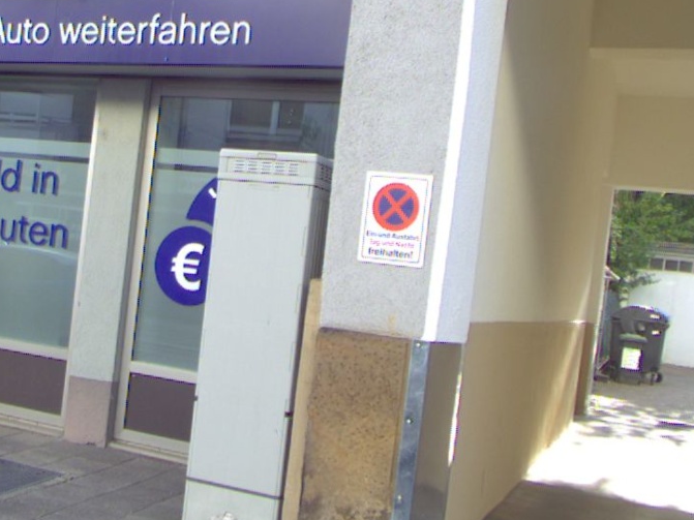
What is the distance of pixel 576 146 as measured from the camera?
382 inches

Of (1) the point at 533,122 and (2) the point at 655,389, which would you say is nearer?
(1) the point at 533,122

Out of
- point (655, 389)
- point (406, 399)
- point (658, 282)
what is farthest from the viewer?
point (658, 282)

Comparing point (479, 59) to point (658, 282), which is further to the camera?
point (658, 282)

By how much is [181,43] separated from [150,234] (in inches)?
51.0

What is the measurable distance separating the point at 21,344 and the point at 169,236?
53.5 inches

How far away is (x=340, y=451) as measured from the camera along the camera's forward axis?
475cm

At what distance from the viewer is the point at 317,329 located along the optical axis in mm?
4861

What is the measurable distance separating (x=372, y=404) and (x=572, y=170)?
17.7 ft

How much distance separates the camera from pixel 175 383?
6.65 m

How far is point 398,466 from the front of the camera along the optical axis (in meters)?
4.69

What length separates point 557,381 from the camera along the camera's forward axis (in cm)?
1046

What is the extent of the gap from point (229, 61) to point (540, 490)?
4.06m

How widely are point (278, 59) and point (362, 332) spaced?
190cm

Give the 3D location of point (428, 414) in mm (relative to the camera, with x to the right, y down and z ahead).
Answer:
(342, 664, 4721)

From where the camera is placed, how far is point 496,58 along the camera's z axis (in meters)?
4.96

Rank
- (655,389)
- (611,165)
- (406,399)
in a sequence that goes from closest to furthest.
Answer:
1. (406,399)
2. (611,165)
3. (655,389)

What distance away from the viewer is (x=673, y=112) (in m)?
14.5

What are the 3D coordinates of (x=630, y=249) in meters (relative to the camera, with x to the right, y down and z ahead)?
(6.97, -0.22, 28.13)

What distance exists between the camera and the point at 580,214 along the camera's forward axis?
35.9 feet

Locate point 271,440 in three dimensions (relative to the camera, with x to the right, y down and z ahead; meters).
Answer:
(-0.37, 0.84, 4.93)

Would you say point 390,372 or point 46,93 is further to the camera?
point 46,93

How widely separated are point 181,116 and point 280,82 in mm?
1126
